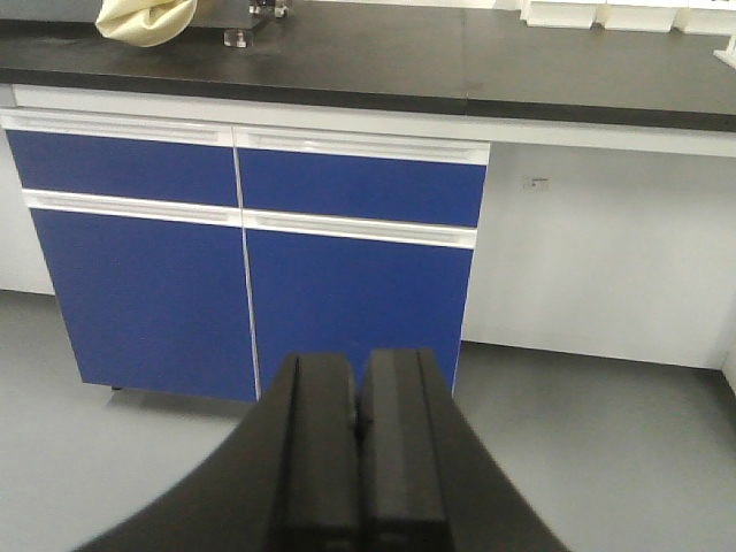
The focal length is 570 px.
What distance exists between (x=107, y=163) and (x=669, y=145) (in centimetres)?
85.2

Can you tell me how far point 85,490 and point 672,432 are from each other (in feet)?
3.945

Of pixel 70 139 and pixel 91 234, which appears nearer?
pixel 70 139

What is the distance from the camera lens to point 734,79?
88.5 cm

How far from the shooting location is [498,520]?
0.067 metres

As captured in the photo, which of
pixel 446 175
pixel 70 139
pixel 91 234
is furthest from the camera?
pixel 91 234

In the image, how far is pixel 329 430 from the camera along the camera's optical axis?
0.289 ft

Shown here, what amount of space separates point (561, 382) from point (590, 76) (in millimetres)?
751

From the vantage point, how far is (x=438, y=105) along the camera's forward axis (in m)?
0.787

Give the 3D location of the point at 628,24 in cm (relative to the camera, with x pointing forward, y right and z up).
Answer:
(116.7, 55.5, 46.6)

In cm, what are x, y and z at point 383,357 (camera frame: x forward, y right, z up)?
(10.7, 0.5, -2.0)

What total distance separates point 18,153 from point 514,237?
38.70 inches

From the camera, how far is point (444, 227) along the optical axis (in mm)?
903

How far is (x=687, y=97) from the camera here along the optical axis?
2.655 feet

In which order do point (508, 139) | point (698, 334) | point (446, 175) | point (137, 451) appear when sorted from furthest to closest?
point (698, 334) → point (137, 451) → point (446, 175) → point (508, 139)

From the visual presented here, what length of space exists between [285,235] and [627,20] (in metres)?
0.832

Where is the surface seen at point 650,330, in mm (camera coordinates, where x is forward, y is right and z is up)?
(1337, 687, -186)

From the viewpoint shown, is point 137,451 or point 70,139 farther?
point 137,451

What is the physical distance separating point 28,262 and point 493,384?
1262 mm

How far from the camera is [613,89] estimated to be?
0.834 m

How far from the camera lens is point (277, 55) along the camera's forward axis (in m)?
0.950

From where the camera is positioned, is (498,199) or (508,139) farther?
(498,199)

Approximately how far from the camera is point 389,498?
0.074m
